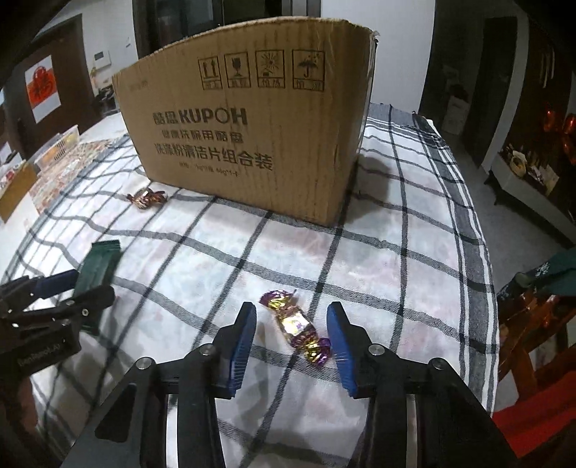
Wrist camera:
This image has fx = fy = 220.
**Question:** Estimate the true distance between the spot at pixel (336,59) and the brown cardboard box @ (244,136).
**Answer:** roughly 3.1 inches

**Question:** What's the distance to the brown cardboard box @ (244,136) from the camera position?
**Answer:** 5.3 inches from the camera.

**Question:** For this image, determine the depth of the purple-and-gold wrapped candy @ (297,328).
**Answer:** 4.7 inches.

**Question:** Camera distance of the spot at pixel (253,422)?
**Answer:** It's 3.7 inches away.

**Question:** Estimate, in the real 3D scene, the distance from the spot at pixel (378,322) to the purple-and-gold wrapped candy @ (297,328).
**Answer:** Roughly 2.1 inches in a straight line.

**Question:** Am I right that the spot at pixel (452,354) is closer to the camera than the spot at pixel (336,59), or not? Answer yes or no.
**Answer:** no

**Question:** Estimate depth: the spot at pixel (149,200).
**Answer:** Estimated at 7.8 inches.

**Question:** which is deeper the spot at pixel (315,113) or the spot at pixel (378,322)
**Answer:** The spot at pixel (378,322), I'd say.

